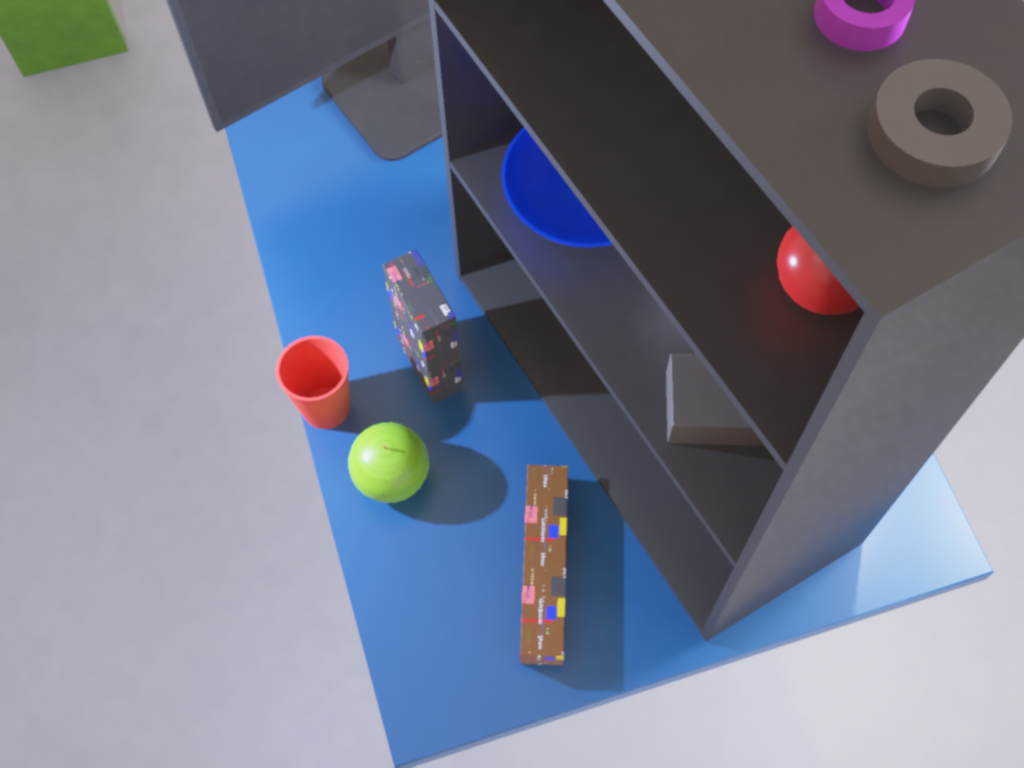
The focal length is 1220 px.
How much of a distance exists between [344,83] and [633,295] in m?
0.591

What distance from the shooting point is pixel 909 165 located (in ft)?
2.128

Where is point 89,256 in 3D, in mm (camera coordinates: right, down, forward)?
(-876, -264, 2524)

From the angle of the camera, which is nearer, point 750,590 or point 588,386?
point 750,590

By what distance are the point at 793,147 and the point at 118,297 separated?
6.725ft

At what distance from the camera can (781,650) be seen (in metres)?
2.152

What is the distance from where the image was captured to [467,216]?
131.2cm

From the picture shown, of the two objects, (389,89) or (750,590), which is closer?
(750,590)

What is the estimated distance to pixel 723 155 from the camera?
938 millimetres

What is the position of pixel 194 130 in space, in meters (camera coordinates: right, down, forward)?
(-0.694, -0.554, 2.661)

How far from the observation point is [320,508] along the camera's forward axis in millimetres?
2277

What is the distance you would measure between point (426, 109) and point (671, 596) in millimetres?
676

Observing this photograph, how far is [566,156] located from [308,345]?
0.452 meters

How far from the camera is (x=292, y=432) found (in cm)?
234.5

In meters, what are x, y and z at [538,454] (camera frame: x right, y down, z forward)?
(0.029, 0.077, 1.324)

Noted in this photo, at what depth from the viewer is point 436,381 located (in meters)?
1.305

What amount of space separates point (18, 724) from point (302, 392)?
3.785 ft

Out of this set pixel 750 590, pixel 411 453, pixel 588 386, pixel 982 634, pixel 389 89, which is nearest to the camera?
pixel 750 590

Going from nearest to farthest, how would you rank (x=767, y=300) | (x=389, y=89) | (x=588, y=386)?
(x=767, y=300) → (x=588, y=386) → (x=389, y=89)

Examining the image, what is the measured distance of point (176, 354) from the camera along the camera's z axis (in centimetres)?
242.2

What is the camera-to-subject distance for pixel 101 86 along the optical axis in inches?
106.98

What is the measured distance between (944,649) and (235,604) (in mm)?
1266
